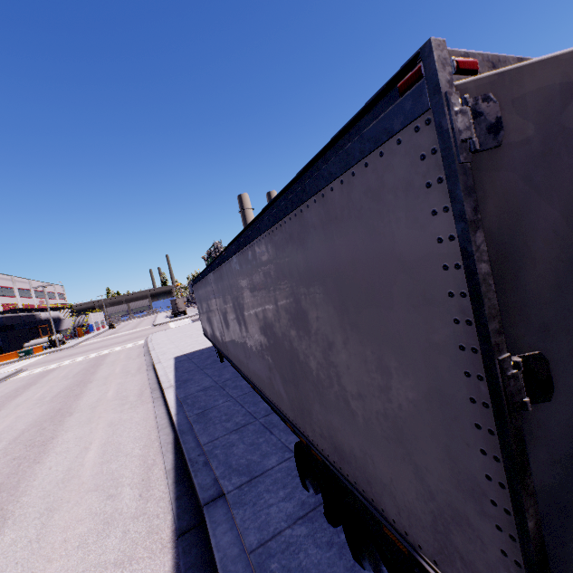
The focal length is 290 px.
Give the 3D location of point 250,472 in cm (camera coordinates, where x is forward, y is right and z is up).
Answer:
(468, -59, -302)

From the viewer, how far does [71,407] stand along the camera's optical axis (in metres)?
11.7

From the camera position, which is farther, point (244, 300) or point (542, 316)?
point (244, 300)

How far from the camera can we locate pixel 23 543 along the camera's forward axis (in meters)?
4.64

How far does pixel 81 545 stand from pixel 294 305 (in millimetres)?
5044

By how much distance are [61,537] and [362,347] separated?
6.04m

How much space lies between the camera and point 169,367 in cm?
1354

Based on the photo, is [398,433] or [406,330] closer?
[406,330]

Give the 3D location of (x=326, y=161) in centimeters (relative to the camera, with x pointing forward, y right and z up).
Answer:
(194, 27, 83)

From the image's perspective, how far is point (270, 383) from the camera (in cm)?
456

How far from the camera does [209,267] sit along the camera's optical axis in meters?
8.06

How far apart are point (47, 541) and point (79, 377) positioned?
16.0 meters

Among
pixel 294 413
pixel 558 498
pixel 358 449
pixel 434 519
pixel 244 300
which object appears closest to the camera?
pixel 558 498

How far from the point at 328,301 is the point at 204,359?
12524mm

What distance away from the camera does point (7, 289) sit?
177 feet

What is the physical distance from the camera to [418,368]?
5.03 ft

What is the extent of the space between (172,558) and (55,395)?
49.0 feet

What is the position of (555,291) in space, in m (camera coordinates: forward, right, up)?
(1.15, 1.07, -0.02)

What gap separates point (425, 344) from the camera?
1.45 meters

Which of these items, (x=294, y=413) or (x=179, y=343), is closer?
(x=294, y=413)

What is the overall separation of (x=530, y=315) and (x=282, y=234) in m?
2.01

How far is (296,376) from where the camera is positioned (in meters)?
3.34

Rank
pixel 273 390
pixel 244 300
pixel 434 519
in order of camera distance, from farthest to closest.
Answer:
pixel 244 300, pixel 273 390, pixel 434 519
